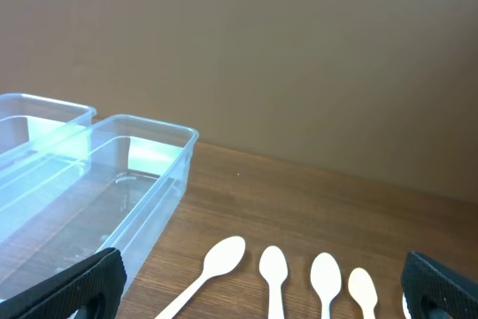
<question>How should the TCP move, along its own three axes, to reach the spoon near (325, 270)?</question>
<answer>7.4 cm to the right, 19.5 cm down, 18.7 cm forward</answer>
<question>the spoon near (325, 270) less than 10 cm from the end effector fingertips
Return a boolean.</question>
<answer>false</answer>
